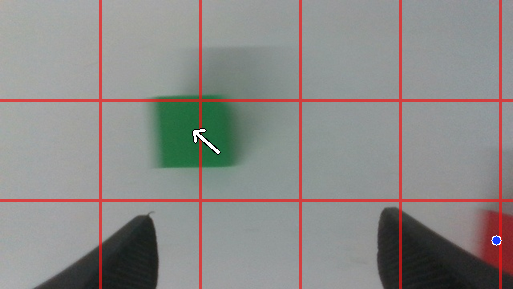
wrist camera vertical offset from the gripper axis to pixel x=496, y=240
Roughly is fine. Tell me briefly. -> Jog 4 in down.
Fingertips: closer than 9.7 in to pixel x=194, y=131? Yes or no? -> yes
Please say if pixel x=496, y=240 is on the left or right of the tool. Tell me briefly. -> For pixel x=496, y=240, it's right.
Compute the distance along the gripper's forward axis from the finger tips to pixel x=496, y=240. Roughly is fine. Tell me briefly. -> Around 5 in forward.
